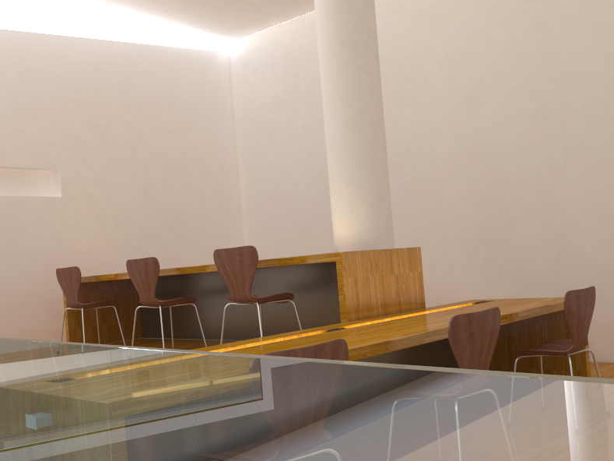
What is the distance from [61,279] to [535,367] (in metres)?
3.65

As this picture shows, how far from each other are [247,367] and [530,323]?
347cm

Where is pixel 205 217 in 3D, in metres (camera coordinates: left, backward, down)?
(1.14, -7.72, -0.14)

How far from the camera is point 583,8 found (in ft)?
17.6

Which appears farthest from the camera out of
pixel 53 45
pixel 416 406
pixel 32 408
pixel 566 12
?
pixel 53 45

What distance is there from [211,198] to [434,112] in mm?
2795

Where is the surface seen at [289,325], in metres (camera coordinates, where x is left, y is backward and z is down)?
(0.13, -5.07, 0.70)

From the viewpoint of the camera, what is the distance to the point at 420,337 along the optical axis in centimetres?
287

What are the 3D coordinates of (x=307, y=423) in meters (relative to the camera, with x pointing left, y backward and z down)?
(0.00, -1.10, 0.31)

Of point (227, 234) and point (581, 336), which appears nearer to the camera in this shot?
point (581, 336)

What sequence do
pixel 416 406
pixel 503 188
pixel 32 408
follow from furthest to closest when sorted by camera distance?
pixel 503 188 → pixel 32 408 → pixel 416 406

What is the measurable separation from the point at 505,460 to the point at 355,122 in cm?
405

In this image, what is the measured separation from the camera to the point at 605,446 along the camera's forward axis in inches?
29.2

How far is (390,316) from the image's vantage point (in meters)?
3.82

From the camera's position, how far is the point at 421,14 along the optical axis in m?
6.38

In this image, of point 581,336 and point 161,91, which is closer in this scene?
point 581,336

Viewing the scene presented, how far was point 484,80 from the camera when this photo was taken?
5.95 m

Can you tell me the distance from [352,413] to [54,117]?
6183 millimetres

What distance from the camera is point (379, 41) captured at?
6706 mm

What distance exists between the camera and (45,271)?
632 centimetres

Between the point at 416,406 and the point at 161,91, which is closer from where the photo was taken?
the point at 416,406

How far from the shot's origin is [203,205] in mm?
7725

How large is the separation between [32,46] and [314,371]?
6.25 metres
